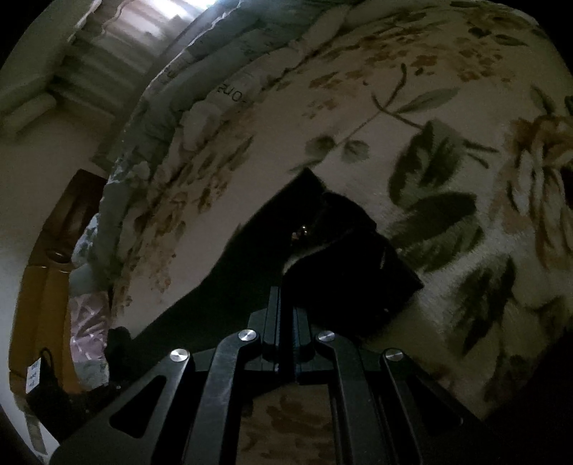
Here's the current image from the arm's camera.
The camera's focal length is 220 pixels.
How far is the spot at <397, 118> from me, looking through this camera in cm? Answer: Somewhere near 17.4 cm.
Can you estimate how far the spot at <421, 158> is from the spot at <343, 98> in cm? Answer: I'd say 16.3 cm.
Which has the larger distance to the camera, the spot at <143, 288> or the spot at <421, 158>? Answer: It's the spot at <143, 288>.
